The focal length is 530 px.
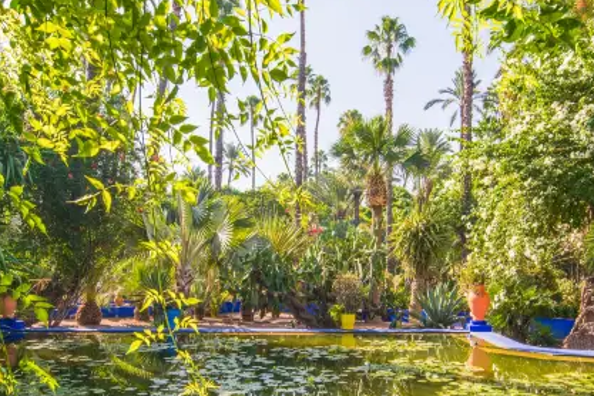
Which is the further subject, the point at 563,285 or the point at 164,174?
the point at 563,285

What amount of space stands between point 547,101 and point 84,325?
1244cm

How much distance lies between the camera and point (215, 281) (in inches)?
609

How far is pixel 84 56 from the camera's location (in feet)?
6.33

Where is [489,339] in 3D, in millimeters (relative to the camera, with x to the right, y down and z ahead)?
(4306, 3195, 11162)

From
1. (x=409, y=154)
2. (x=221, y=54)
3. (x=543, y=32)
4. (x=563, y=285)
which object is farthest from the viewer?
(x=409, y=154)

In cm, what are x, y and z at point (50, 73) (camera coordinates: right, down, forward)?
(-74, -36, 172)

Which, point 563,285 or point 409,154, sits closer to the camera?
point 563,285

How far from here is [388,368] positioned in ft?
27.3

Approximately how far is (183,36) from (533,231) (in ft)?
34.7

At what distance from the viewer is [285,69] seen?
1632mm

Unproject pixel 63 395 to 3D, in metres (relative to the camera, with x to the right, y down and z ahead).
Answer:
(-2.83, 2.44, 6.32)

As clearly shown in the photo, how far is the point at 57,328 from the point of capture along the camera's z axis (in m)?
13.4

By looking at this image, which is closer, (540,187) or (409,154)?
(540,187)

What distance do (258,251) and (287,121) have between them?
554 inches

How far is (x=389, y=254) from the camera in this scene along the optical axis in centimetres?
1683

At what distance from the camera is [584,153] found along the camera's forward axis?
9664mm

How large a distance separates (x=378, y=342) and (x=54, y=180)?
27.6ft

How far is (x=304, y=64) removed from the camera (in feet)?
88.1

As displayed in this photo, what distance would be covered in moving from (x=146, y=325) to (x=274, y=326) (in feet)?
11.4

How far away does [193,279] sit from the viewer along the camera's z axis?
14.1 meters

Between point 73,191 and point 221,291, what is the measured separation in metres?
4.99

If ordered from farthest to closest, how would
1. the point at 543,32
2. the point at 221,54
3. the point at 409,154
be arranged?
1. the point at 409,154
2. the point at 543,32
3. the point at 221,54
